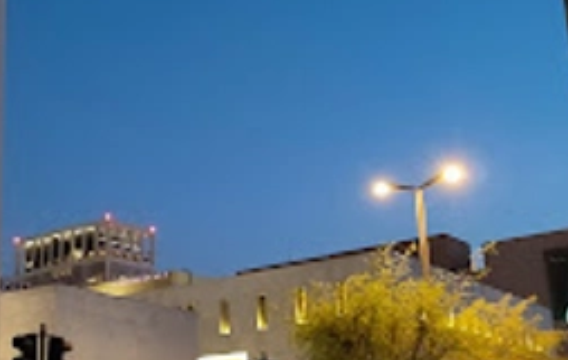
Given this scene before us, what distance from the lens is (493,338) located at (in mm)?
43148

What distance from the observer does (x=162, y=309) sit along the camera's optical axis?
4865cm

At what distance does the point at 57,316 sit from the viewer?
42613mm

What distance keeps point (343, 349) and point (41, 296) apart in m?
13.6

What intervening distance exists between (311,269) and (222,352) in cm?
792

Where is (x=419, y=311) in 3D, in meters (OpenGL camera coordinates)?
(4.98, -4.93, -38.71)

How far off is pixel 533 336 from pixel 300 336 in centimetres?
1693

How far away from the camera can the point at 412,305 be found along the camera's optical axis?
1532 inches

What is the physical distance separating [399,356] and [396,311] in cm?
169

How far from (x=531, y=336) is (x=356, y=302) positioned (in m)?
14.2

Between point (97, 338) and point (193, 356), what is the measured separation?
6.88 metres

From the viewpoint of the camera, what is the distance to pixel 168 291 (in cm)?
6648

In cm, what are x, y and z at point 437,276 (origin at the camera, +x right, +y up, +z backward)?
(830, -528, -5699)

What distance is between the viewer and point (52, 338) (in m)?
21.6

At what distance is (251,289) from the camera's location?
62837 mm

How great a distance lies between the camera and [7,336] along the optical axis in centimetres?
4432

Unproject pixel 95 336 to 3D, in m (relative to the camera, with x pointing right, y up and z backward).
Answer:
(-8.36, -6.94, -44.17)

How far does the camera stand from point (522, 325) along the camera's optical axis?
1823 inches
